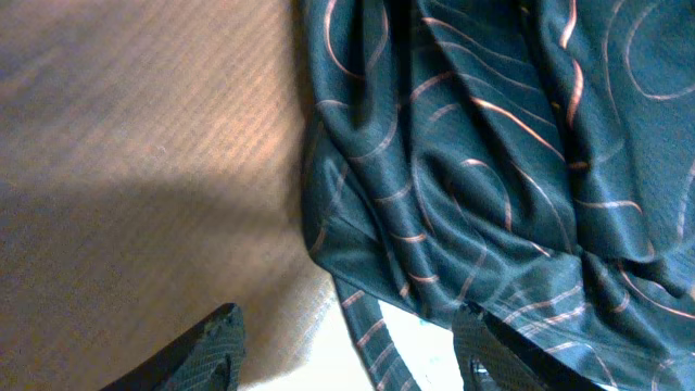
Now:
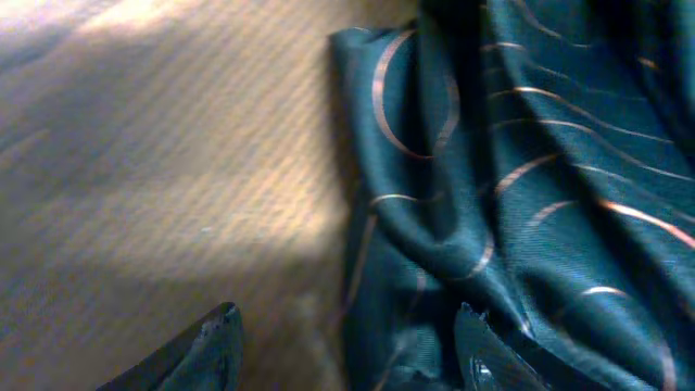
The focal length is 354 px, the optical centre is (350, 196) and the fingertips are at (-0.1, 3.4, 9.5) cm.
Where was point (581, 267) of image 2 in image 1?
[460, 148]
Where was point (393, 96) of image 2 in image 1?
[339, 28]
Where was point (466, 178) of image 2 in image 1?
[388, 90]
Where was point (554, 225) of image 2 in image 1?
[445, 120]
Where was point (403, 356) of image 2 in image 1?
[335, 209]
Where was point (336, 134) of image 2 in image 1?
[297, 60]
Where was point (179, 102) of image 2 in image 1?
[169, 29]
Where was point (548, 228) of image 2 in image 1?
[442, 122]
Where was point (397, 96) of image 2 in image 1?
[343, 29]
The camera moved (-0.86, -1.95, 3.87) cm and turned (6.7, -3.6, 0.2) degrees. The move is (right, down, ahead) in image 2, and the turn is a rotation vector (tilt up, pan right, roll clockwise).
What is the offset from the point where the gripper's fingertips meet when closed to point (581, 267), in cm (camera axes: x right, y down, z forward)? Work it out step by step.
Match in image 1: (460, 148)
Lens distortion: small
With the camera's turn undone = (460, 148) rotated by (-6.7, 3.6, -0.2) degrees = (484, 189)
Shift in x = 484 - 581 = -97 px
Pixels from centre = 484 - 350 = 134 px
Depth = (focal length * move right - pixels from centre * move ahead) / shift = (354 * (-0.86) - 134 * 3.87) / (-97) = (-304.44 - 518.58) / (-97) = -823.02 / (-97) = 8.5 cm
Right of the camera = (x - centre x) * depth / focal length = (581 - 350) * 8.5 / 354 = 5.5 cm
Down from the camera = (y - centre y) * depth / focal length = (267 - 196) * 8.5 / 354 = 1.7 cm
From the fingertips = (right, down, depth) - fingertips = (5.5, 1.7, 8.5) - (-0.1, 3.4, 9.5) = (5.6, -1.7, -1.0) cm
Between the fingers? no
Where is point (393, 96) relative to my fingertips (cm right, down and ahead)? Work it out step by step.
Match in image 1: (339, 28)
Lens distortion: small
With the camera's turn undone = (339, 28) rotated by (-6.7, 3.6, -0.2) degrees = (361, 76)
Shift in x = 361 - 393 = -32 px
Pixels from centre = 361 - 350 = 11 px
Depth = (focal length * move right - pixels from centre * move ahead) / shift = (354 * (-0.86) - 11 * 3.87) / (-32) = (-304.44 - 42.57) / (-32) = -347.01 / (-32) = 10.8 cm
Right of the camera = (x - centre x) * depth / focal length = (393 - 350) * 10.8 / 354 = 1.3 cm
Down from the camera = (y - centre y) * depth / focal length = (96 - 196) * 10.8 / 354 = -3.1 cm
From the fingertips = (right, down, depth) - fingertips = (1.3, -3.1, 10.8) - (-0.1, 3.4, 9.5) = (1.4, -6.5, 1.3) cm
Between the fingers? no
